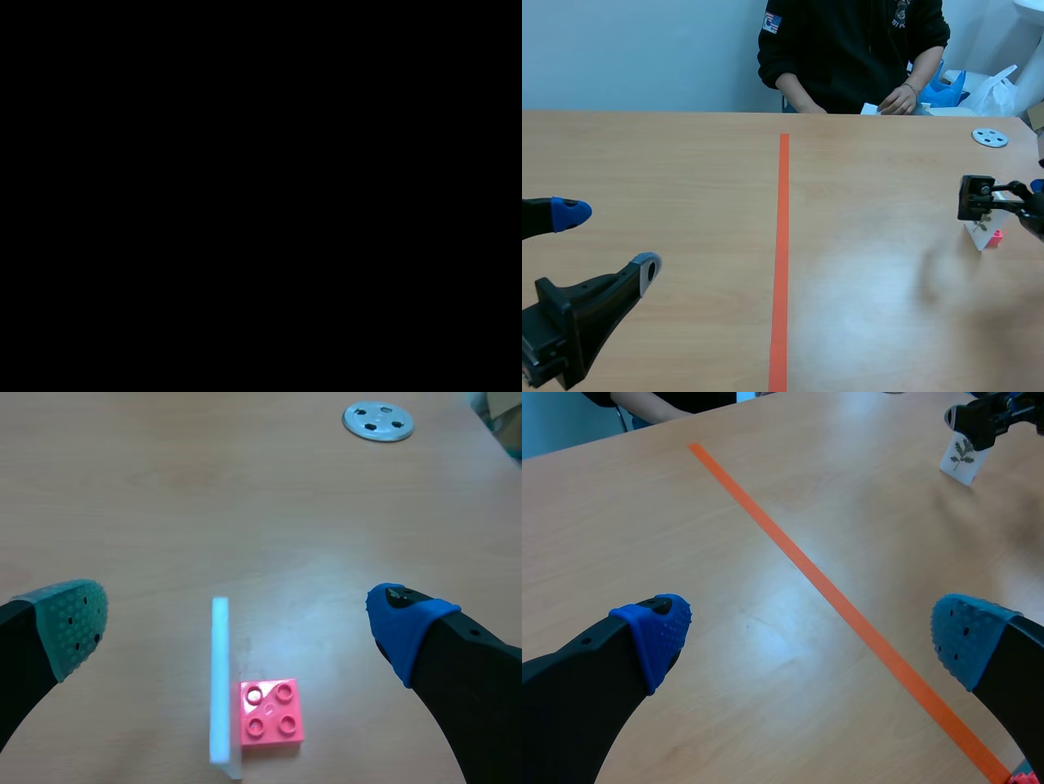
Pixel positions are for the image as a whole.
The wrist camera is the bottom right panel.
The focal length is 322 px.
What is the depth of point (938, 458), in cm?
52.9
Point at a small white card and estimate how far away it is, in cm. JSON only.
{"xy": [963, 458], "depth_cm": 47.8}
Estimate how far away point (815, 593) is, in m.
0.362
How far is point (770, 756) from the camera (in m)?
0.266
